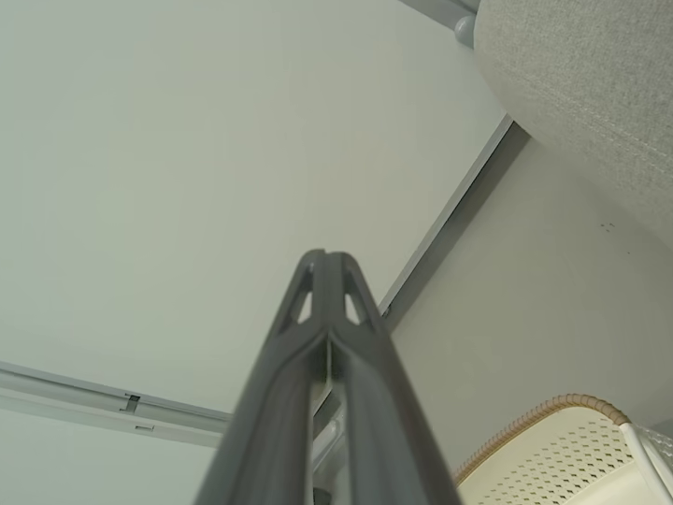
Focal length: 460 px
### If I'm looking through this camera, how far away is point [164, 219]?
Roughly 809mm

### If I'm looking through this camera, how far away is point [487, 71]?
Roughly 426mm

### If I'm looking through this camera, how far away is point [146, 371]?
Roughly 1008mm

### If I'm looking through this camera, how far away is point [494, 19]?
Roughly 390mm

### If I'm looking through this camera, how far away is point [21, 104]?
Roughly 665mm

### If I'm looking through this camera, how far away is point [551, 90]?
Roughly 312mm

